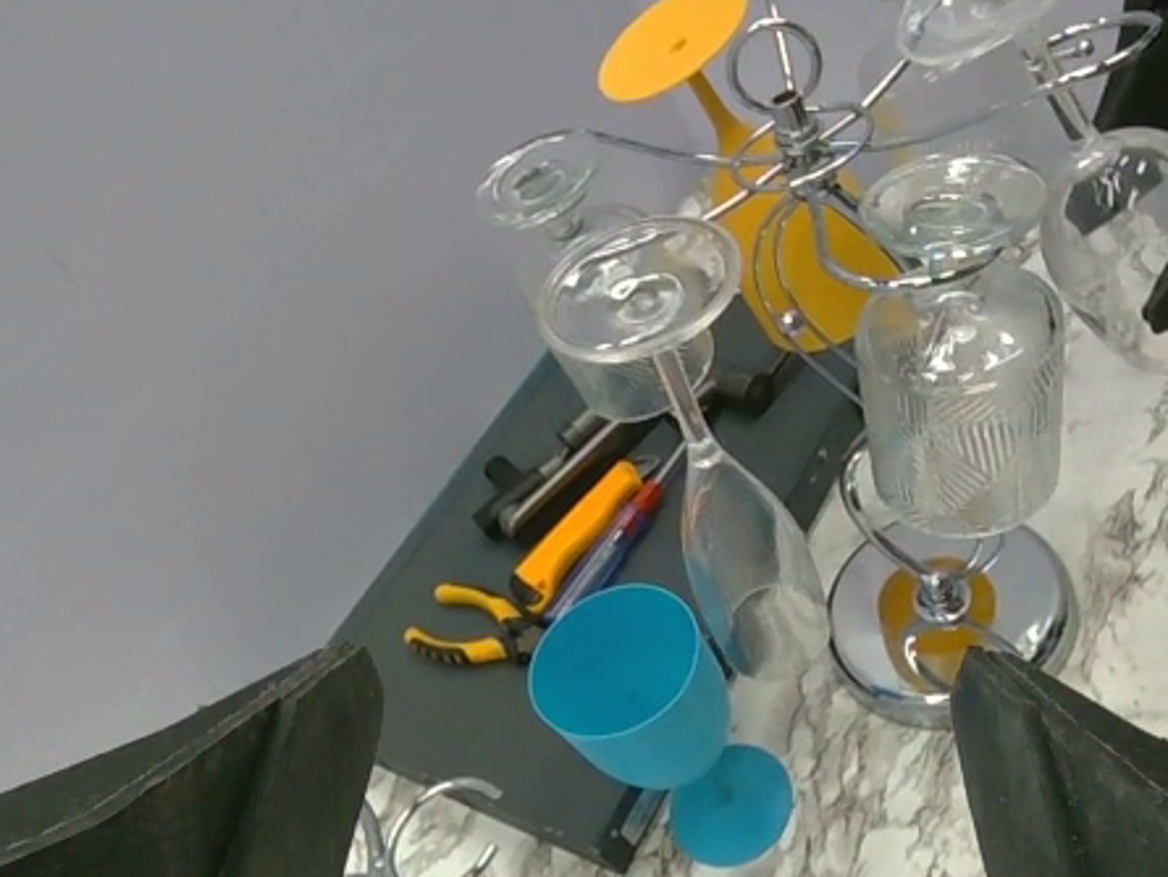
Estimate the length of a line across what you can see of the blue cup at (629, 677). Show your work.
Actual span: about 10.3 cm
Endpoints: (565, 613), (715, 763)
Apparent span = sqrt((715 - 565)^2 + (763 - 613)^2) = 212 px
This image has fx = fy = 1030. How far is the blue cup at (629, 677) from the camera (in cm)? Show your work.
Distance = focal length * actual span / apparent span = 1030 * 10.3 / 212 = 50.0 cm
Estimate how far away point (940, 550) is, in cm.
62.3
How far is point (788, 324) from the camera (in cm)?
48.0
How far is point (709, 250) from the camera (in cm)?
34.0
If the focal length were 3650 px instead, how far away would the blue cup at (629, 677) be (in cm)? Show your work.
Distance = focal length * actual span / apparent span = 3650 * 10.3 / 212 = 177.3 cm
